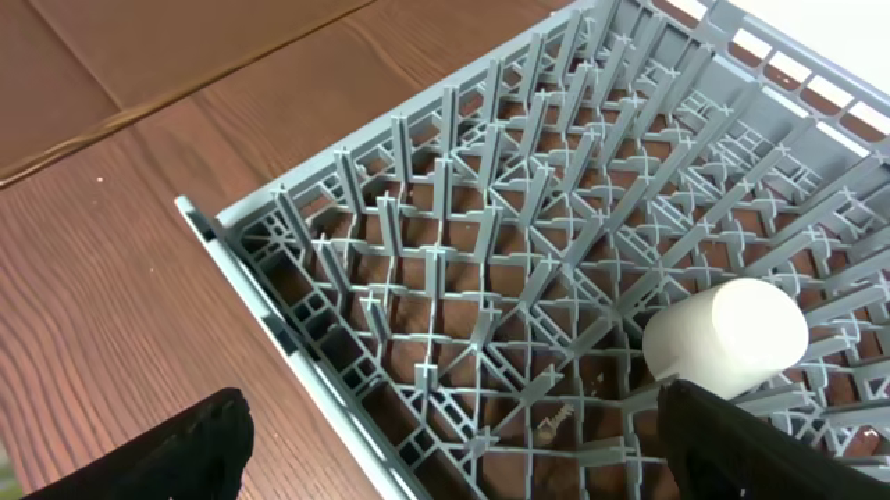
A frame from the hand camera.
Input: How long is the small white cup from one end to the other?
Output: 4.0 in
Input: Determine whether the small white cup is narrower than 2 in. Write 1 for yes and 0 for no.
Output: 0
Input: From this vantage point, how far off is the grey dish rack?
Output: 11.1 in
